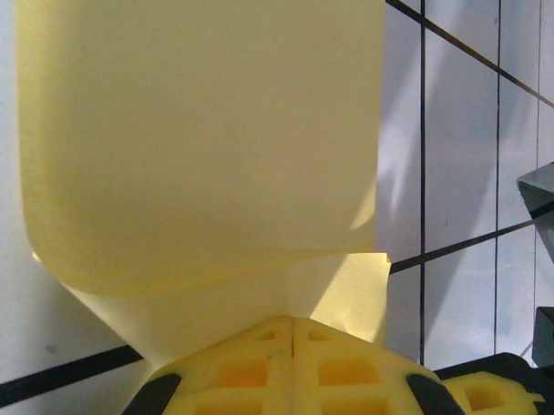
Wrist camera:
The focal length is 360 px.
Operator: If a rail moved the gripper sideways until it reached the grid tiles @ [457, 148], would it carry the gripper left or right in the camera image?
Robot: Right.
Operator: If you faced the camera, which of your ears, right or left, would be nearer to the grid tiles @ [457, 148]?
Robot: Left.
